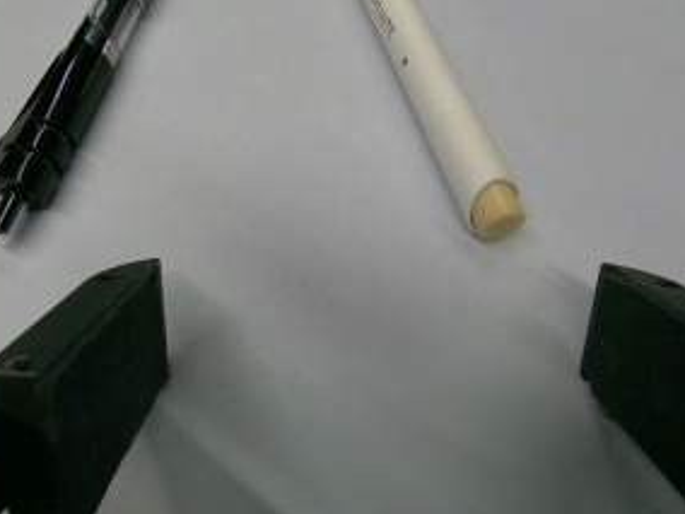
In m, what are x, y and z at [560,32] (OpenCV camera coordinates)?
(0.062, -0.064, 0.150)

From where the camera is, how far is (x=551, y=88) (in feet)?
0.459

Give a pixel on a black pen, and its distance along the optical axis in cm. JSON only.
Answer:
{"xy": [71, 92], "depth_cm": 12.1}

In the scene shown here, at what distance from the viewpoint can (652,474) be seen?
0.316 feet

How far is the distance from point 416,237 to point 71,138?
8.3 centimetres

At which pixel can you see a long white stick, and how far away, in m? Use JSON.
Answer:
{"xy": [432, 92], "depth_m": 0.122}

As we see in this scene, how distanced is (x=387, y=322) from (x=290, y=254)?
25mm

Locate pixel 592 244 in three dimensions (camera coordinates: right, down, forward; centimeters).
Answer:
(5.5, -0.3, 11.8)

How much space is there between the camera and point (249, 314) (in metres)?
0.107

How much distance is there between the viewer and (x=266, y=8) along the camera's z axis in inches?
5.96

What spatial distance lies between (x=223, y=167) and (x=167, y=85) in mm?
32

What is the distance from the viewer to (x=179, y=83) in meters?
0.137

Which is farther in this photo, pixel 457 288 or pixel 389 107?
pixel 389 107

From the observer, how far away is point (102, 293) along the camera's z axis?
0.073 m

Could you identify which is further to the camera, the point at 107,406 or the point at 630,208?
the point at 630,208

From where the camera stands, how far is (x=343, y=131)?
0.131 m

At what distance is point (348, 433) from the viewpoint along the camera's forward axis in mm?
97

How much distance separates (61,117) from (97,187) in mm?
18

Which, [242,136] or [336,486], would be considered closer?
[336,486]
